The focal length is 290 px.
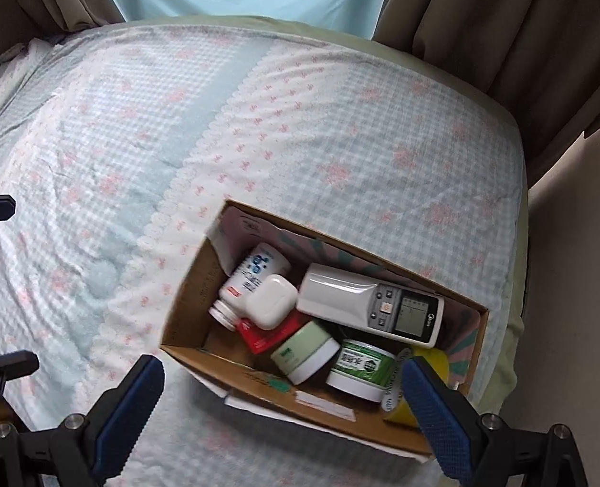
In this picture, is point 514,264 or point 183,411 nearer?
point 183,411

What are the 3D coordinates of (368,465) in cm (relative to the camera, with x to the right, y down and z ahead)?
(9.4, 27.8, 28.8)

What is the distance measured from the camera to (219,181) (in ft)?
1.402

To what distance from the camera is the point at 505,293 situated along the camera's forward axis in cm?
37.1

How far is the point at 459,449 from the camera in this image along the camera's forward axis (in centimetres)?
5.9

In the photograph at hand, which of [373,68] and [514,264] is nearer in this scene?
[514,264]

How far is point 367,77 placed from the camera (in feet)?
1.683

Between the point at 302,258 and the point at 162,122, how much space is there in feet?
1.226

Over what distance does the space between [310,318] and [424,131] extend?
38.7 cm

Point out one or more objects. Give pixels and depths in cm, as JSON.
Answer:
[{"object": "cardboard box", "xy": [188, 304], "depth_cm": 29.0}]

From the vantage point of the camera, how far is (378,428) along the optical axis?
0.249 m

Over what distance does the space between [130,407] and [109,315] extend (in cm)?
36.2

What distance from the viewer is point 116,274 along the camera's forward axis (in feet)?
1.232

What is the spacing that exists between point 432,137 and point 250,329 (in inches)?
17.16

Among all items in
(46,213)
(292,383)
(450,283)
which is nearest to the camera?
(292,383)

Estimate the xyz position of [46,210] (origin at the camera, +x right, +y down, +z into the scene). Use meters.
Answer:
(-0.487, -0.084, 0.409)

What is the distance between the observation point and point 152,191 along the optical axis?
0.423m

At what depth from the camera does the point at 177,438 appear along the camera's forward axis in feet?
0.964
